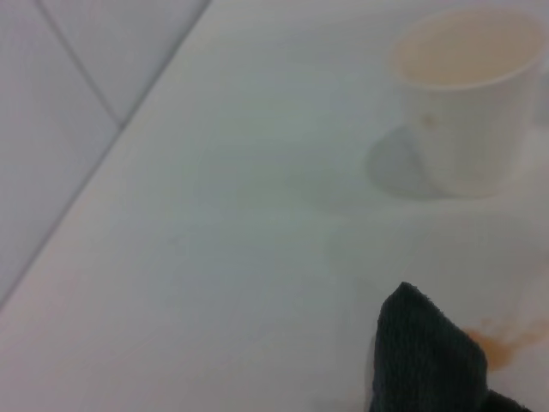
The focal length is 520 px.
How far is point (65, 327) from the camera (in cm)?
31.6
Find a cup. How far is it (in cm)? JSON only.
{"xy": [467, 64], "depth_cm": 27.8}
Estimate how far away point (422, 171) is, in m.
0.315
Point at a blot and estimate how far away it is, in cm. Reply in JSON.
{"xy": [502, 341], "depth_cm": 23.3}
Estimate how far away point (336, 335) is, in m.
0.258
